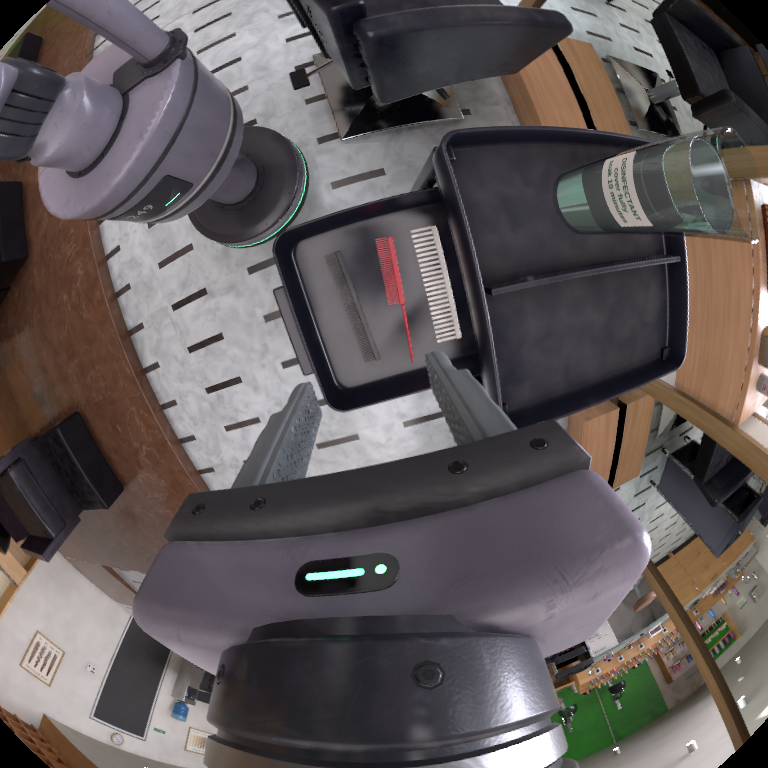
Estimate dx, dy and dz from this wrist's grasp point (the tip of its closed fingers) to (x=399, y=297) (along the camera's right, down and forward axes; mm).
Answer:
(32, -137, 285)

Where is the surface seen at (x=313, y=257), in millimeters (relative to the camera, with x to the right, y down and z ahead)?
(-111, -199, 445)

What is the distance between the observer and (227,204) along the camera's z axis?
740 millimetres

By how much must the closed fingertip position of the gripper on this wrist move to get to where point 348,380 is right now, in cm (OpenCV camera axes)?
(-5.4, -0.7, 34.0)

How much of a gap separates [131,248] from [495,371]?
159.0cm

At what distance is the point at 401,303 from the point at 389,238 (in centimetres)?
10.5

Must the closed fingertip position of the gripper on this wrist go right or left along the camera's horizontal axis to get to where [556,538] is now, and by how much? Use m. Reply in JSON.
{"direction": "right", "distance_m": 0.037}

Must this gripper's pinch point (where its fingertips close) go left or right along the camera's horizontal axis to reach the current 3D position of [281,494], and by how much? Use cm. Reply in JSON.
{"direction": "left", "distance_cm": 1.9}

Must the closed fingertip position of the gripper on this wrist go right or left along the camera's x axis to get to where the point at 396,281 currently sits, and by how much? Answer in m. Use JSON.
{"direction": "right", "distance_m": 0.027}

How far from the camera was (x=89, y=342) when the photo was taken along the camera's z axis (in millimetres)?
1056

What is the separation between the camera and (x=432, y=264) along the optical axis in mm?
456

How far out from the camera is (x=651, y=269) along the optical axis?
0.32m

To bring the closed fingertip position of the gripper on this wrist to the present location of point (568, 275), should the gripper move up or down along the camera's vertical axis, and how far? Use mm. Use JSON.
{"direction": "up", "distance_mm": 124}

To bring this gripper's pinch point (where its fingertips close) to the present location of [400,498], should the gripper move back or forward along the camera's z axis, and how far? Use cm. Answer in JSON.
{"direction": "back", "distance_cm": 12.3}

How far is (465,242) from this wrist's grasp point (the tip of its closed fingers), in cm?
19.6

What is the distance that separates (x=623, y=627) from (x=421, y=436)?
13.947ft

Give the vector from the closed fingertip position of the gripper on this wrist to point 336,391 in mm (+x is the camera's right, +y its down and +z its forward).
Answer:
(-72, 12, 327)

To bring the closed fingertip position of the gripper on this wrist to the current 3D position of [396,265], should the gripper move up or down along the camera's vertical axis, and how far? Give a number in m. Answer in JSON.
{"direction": "up", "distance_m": 0.184}

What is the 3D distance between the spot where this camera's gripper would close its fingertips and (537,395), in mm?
301

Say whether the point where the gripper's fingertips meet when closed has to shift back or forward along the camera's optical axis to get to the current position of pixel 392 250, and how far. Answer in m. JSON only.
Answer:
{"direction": "forward", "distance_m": 0.256}
